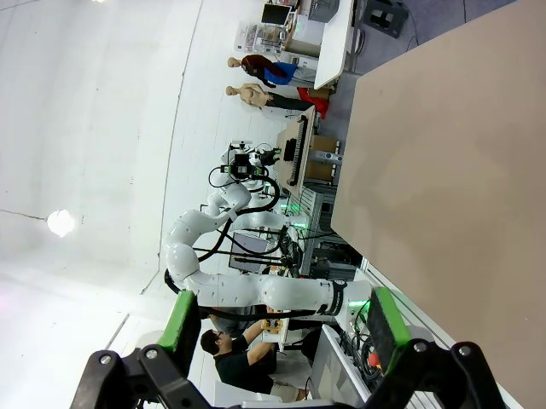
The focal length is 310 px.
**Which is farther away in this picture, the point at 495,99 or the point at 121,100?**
the point at 121,100

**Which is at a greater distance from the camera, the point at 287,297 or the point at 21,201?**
the point at 21,201

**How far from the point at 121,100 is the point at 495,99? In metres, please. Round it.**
5.5 m

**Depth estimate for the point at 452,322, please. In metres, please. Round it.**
0.4 m

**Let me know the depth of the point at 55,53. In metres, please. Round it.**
4.3 m

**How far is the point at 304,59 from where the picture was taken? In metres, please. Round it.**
4.4 m

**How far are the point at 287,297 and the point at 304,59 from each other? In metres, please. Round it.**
4.4 m

